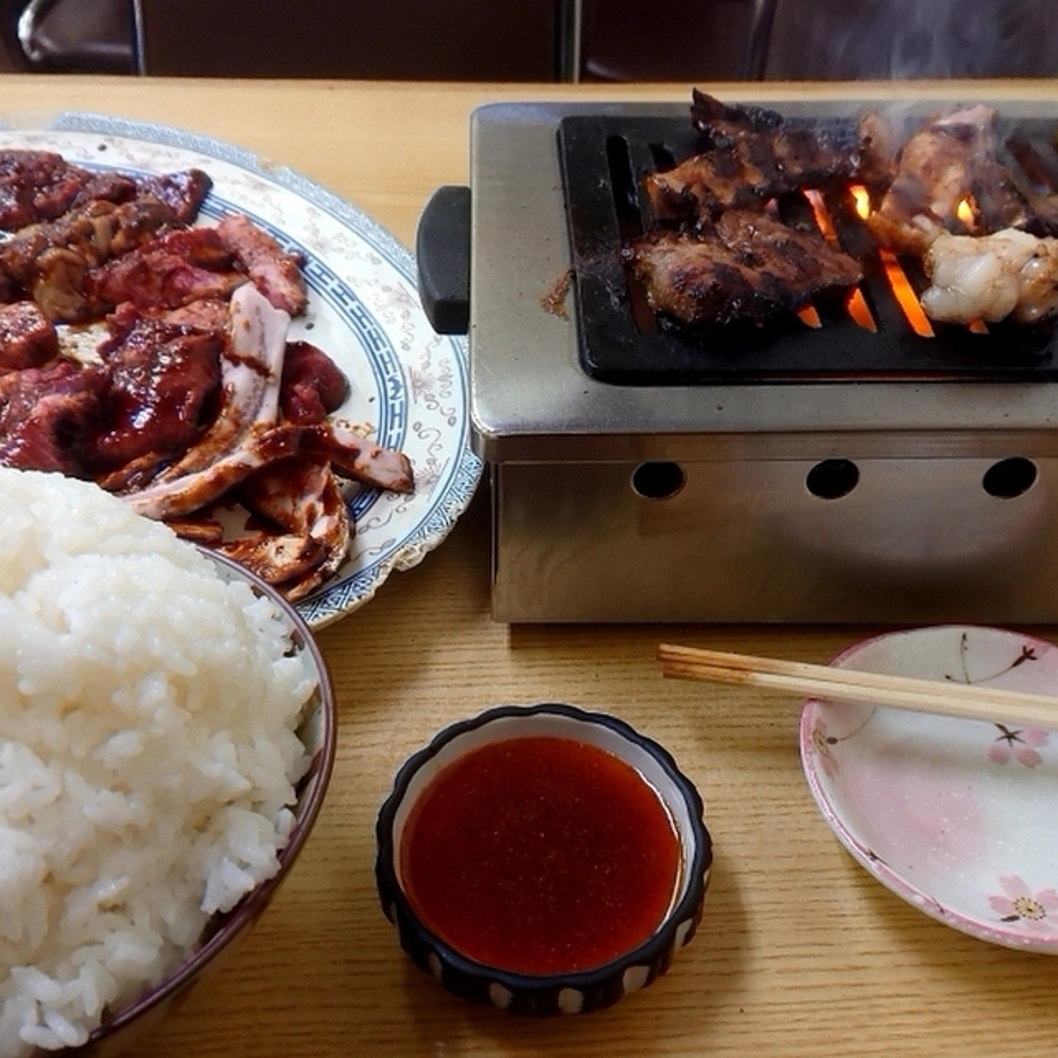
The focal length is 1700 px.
Compute the depth of the dipping sauce bowl at pixel <541, 858> in camera coordinates.
Answer:
0.479 m.
Does the width of the black ceramic bowl at pixel <551, 979> exceed 0.21 m? Yes or no?
Answer:
No.
Edge to edge, how wide is the dipping sauce bowl at pixel <541, 858>?
Answer:
0.092 m.
Where along the depth axis is the black ceramic bowl at pixel <551, 979>, counting from the camera?
Answer:
0.443 m.
From the image, estimate how long the grilled meat at pixel <738, 270> really is.
Answer:
0.072 m.
